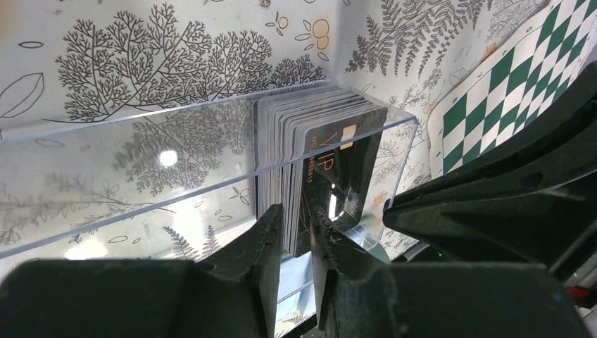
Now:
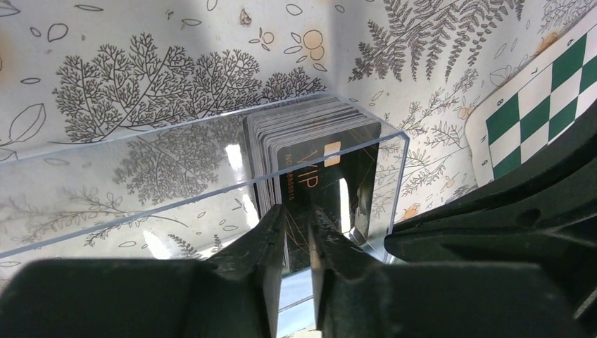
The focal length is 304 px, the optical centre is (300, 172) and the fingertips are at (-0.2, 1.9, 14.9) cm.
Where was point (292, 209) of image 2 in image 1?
[308, 192]
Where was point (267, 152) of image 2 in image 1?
[290, 135]
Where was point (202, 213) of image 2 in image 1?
[199, 202]
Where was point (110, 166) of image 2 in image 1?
[111, 150]
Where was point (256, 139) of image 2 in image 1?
[274, 122]
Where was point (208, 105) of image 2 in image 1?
[220, 87]
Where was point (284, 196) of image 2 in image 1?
[304, 178]
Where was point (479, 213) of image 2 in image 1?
[480, 181]
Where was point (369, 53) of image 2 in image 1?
[364, 46]
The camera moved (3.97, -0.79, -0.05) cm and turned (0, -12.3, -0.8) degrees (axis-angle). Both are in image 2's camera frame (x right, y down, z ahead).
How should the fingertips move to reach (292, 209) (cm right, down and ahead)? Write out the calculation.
In image 1: (308, 192)
Lens distortion: small
Corrected for the turn = (308, 192) rotated by (0, 12.3, 0.8) degrees = (374, 193)
Shift in x = 374 − 292 = 82 px
Pixels from centre = 374 − 300 = 74 px
Depth = (focal length × move right − pixels from centre × move ahead) ÷ shift = (304 × 3.97 − 74 × (-0.05)) ÷ 82 = (1206.88 − (-3.7)) ÷ 82 = 1210.58 ÷ 82 = 14.8 cm
Right of the camera = (x − centre x) × depth ÷ focal length = (292 − 300) × 14.8 ÷ 304 = -0.4 cm
Down from the camera = (y − centre y) × depth ÷ focal length = (209 − 172) × 14.8 ÷ 304 = 1.8 cm
Offset = (right, down, depth) − fingertips = (-0.4, 1.8, 14.8) − (-0.2, 1.9, 14.9) = (-0.2, -0.1, -0.1) cm
Is that point where the fingertips would close? yes
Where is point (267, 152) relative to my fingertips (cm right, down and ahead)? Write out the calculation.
In image 1: (290, 135)
Lens distortion: small
Corrected for the turn = (290, 135) rotated by (0, 12.3, 0.8) degrees = (356, 135)
Shift in x = 356 − 267 = 89 px
Pixels from centre = 356 − 300 = 56 px
Depth = (focal length × move right − pixels from centre × move ahead) ÷ shift = (304 × 3.97 − 56 × (-0.05)) ÷ 89 = (1206.88 − (-2.8)) ÷ 89 = 1209.68 ÷ 89 = 13.6 cm
Right of the camera = (x − centre x) × depth ÷ focal length = (267 − 300) × 13.6 ÷ 304 = -1.5 cm
Down from the camera = (y − centre y) × depth ÷ focal length = (152 − 172) × 13.6 ÷ 304 = -0.9 cm
Offset = (right, down, depth) − fingertips = (-1.5, -0.9, 13.6) − (-0.2, 1.9, 14.9) = (-1.3, -2.8, -1.3) cm
Is that point where the fingertips would close? no
